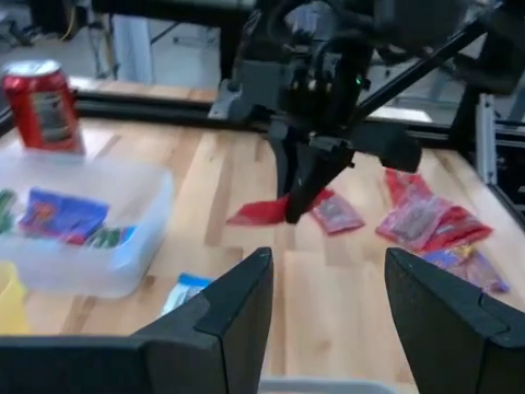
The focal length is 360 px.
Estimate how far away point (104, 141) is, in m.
0.52
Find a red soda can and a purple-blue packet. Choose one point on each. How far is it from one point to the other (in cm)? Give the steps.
Red soda can: at (36, 87), depth: about 39.2 cm
Purple-blue packet: at (66, 218), depth: about 34.6 cm
Offset across the image: about 15.8 cm
Depth offset = 39.2 - 34.6 = 4.6 cm
Straight-line distance = sqrt(offset across the image^2 + depth offset^2) = sqrt(15.8^2 + 4.6^2) = 16.5 cm
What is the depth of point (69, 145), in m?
0.44
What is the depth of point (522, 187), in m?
0.68
